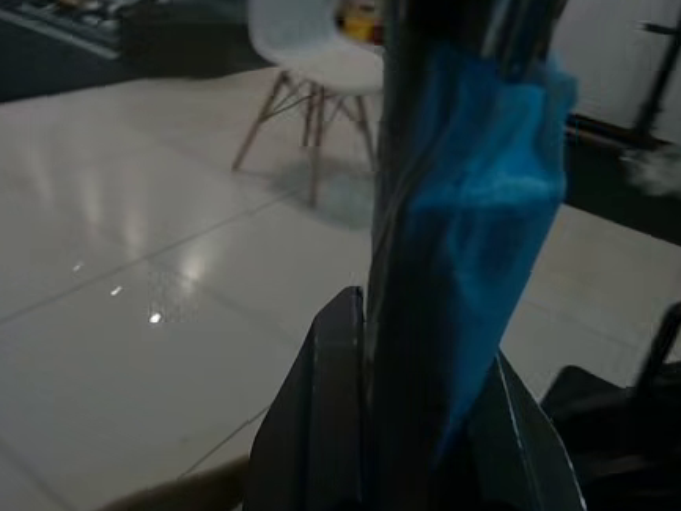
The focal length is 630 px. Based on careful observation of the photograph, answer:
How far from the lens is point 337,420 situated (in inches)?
2.90

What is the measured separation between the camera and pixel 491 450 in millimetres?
70

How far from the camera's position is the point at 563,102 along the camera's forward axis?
0.058 metres

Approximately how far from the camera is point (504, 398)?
0.250 feet

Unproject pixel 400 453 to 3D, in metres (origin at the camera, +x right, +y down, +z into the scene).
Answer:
(0.006, 0.022, 0.069)

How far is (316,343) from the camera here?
0.084 meters

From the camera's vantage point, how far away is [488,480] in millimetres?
68

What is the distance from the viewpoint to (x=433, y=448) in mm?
68

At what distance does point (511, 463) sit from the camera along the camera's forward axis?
69 mm

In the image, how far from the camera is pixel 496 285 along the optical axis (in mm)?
60
